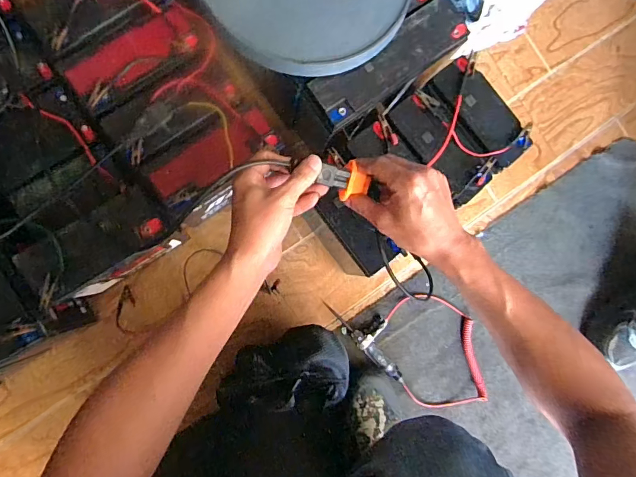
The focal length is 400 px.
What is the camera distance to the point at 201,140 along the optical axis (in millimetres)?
535

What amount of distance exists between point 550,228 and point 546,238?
0.065ft

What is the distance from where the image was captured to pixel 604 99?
2.647 feet

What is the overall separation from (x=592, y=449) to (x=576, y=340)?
111mm

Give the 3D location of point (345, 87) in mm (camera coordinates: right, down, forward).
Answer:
(38, -208, 554)

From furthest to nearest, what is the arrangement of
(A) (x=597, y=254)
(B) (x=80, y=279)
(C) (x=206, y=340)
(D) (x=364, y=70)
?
(A) (x=597, y=254) → (D) (x=364, y=70) → (B) (x=80, y=279) → (C) (x=206, y=340)

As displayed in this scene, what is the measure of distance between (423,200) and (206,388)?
0.455 meters

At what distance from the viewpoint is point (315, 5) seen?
21.08 inches

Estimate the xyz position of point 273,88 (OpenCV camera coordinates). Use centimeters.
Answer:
(-7.6, -26.0, 69.5)

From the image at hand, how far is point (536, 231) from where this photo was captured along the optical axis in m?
0.767

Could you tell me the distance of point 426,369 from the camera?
0.719 metres

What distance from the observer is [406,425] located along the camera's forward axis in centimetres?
36.4

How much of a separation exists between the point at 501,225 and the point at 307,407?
482 mm

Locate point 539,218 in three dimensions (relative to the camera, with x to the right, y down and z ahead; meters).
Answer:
(0.423, -0.038, 0.769)

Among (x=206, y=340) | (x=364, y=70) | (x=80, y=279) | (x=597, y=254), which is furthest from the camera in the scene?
(x=597, y=254)

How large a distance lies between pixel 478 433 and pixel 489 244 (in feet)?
1.127

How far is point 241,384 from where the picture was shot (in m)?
0.643

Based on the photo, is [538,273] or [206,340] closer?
[206,340]

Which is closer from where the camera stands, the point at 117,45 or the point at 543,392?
the point at 543,392

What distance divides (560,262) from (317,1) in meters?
0.636

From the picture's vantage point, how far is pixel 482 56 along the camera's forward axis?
30.22 inches

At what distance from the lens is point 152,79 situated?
53.9 centimetres

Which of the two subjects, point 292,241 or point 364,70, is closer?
point 364,70
